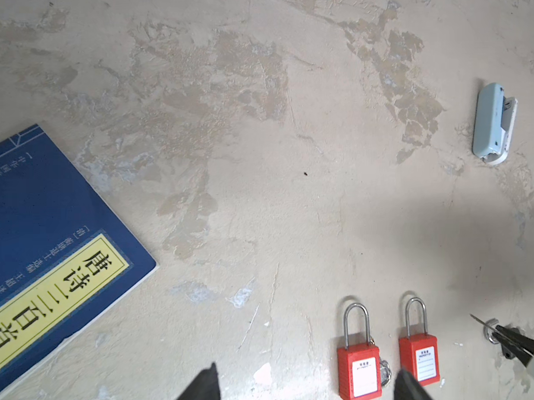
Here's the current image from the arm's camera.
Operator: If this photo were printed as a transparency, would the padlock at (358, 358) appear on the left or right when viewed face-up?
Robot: right
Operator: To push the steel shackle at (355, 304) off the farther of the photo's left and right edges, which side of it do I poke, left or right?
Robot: right
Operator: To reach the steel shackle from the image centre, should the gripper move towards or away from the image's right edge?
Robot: towards
